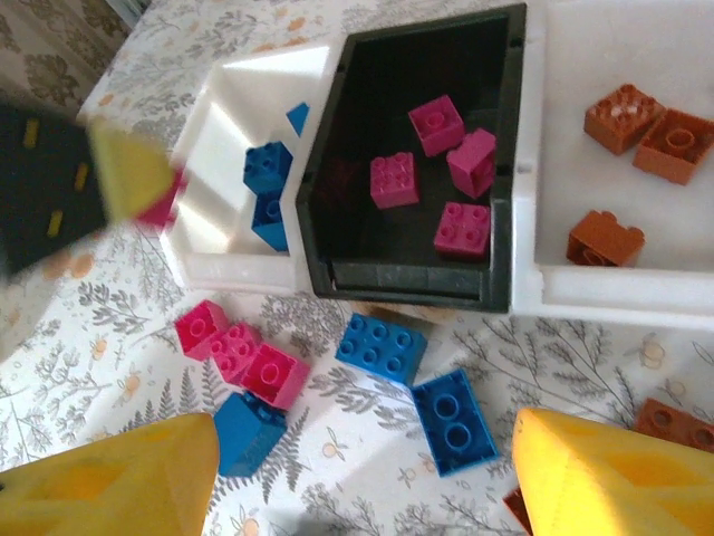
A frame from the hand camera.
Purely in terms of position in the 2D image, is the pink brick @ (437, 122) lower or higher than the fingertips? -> higher
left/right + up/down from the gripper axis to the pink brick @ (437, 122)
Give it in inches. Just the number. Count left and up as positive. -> [-2.3, 1.3]
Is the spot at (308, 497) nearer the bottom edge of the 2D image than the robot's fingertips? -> yes
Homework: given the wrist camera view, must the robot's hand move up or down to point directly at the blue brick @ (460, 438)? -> down
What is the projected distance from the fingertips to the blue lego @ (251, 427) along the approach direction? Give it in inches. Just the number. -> 4.9
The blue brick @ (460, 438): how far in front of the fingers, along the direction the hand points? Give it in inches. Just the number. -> 3.8
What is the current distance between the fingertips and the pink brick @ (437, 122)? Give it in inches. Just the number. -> 10.8
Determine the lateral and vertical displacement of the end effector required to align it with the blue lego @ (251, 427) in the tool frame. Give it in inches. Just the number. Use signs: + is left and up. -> [2.5, -4.8]
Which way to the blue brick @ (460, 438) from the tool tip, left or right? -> right
